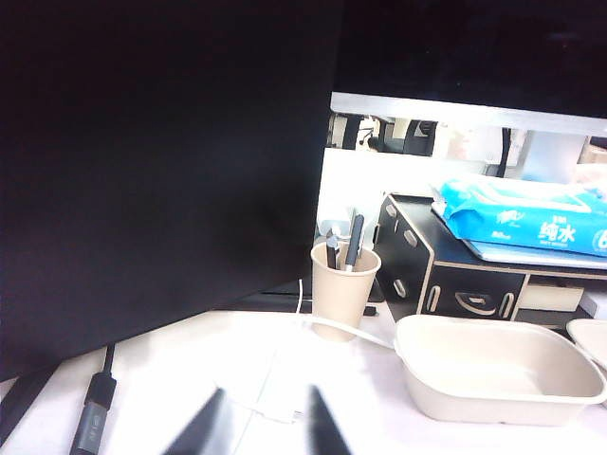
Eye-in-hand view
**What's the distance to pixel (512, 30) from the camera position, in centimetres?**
42.8 cm

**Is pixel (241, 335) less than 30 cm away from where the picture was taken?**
no

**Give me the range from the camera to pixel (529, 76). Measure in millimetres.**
444 mm

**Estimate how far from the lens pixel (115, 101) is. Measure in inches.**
10.8 in

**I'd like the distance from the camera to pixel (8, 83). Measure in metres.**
0.234 m

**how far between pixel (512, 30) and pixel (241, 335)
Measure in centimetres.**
41.3 cm

